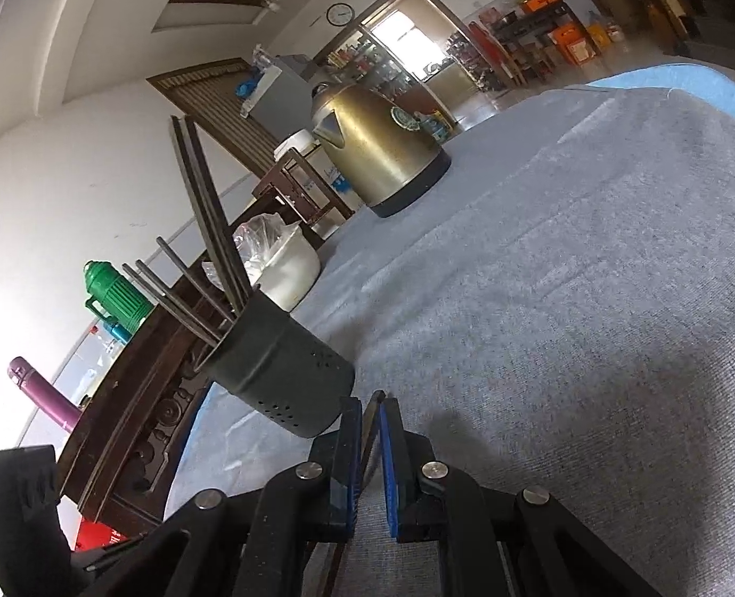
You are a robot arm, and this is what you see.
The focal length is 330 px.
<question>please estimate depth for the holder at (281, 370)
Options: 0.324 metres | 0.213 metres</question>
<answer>0.213 metres</answer>
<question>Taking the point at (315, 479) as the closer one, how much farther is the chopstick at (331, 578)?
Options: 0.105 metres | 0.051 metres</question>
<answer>0.051 metres</answer>
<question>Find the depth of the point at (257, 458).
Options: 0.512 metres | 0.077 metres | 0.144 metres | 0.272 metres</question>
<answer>0.272 metres</answer>
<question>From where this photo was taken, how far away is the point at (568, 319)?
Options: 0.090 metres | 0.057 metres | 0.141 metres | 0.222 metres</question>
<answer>0.141 metres</answer>
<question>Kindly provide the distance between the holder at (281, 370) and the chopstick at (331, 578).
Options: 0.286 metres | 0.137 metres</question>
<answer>0.137 metres</answer>
